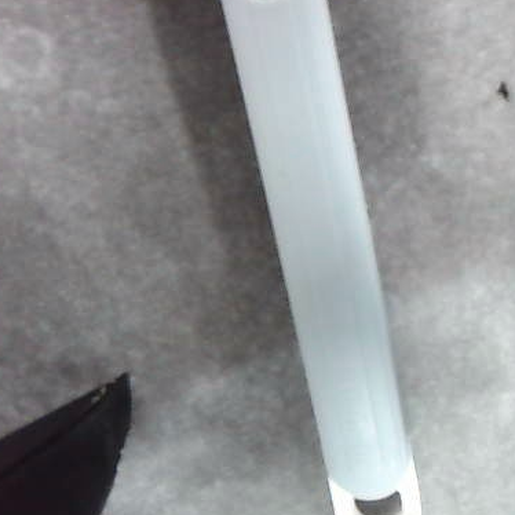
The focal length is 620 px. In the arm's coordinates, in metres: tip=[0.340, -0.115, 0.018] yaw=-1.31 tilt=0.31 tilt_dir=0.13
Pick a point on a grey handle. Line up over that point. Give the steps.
Grey handle: pixel (321, 241)
Where the gripper would land: (343, 395)
Gap right in the picture ≈ -0.004 m
Gap up in the picture ≈ 0.032 m
Picture right, in the arm's axes = (cos(yaw), sin(yaw)) = (cos(-1.31), sin(-1.31)) = (0.258, -0.966)
Picture up, in the arm's axes = (-sin(yaw), cos(yaw)) = (0.966, 0.258)
Move = gap right · picture right + gap up · picture up = -0.004 · (0.258, -0.966) + 0.032 · (0.966, 0.258) = (0.030, 0.012) m
Goal = tip + move = (0.340, -0.115) + (0.030, 0.012) = (0.370, -0.103) m
Distance to move = √(0.030² + 0.012²) = 0.032 m
Already lined up (within 0.02 m)? 0.032 ≥ 0.02, so no
